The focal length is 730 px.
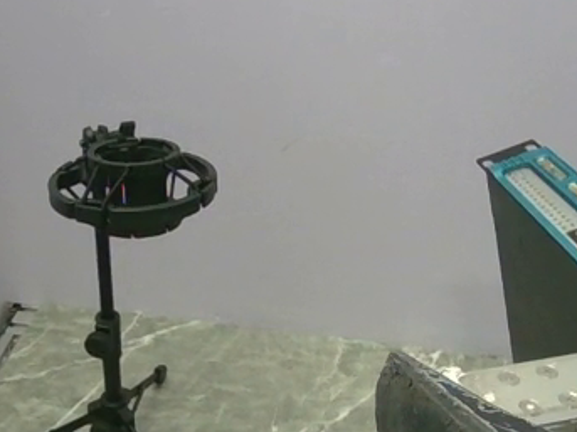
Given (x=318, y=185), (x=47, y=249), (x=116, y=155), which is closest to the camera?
(x=116, y=155)

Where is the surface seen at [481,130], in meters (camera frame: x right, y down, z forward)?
(0.173, -0.076, 0.695)

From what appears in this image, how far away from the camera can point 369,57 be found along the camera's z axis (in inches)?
26.41

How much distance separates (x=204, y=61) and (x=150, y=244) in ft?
0.679

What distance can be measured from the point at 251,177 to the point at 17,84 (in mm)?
248

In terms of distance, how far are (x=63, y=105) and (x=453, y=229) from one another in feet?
1.325

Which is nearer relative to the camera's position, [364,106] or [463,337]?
[364,106]

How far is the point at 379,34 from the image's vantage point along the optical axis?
0.662 m

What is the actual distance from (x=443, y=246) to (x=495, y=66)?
0.595 feet

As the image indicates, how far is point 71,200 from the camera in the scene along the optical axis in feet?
1.218

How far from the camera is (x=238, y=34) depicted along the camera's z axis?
0.667m

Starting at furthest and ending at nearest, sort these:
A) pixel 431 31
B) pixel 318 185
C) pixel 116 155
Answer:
pixel 318 185 > pixel 431 31 > pixel 116 155

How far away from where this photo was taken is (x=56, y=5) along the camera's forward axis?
2.176 ft

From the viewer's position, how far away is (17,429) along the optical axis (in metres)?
0.635

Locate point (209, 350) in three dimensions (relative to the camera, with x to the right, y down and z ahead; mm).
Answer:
(-85, 143, 758)

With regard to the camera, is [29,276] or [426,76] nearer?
[426,76]

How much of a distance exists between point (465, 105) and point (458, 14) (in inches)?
3.16

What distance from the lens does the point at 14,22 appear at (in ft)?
2.200

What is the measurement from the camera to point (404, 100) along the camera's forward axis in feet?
2.250

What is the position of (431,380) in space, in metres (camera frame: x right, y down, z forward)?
(0.024, 0.028, 0.124)

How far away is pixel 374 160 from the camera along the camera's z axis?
714 mm

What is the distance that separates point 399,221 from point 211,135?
204mm

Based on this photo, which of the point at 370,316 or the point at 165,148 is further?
the point at 370,316
